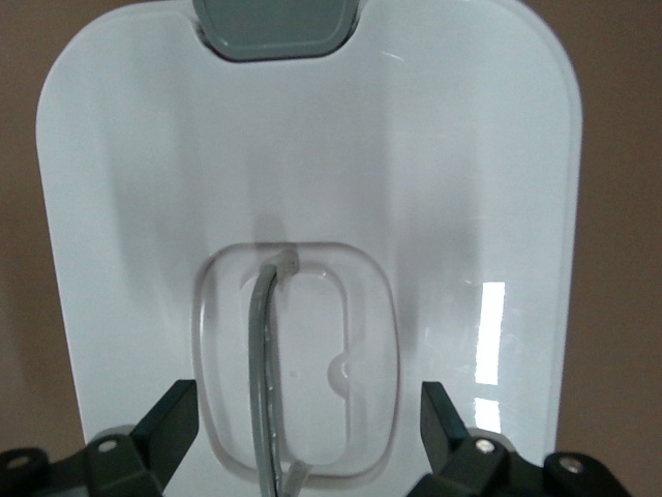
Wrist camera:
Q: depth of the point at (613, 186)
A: About 156 millimeters.
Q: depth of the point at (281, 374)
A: About 188 millimeters.
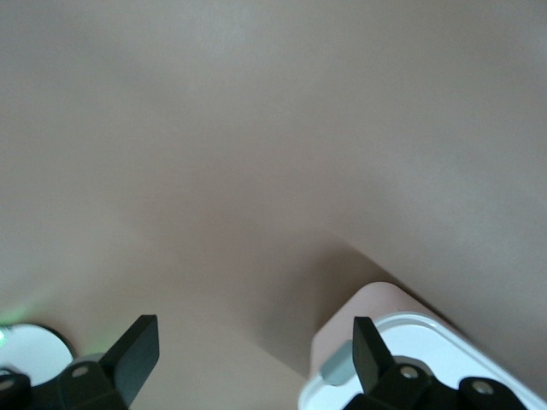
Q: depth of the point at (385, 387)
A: About 97 millimeters.
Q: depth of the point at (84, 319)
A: About 614 millimeters.
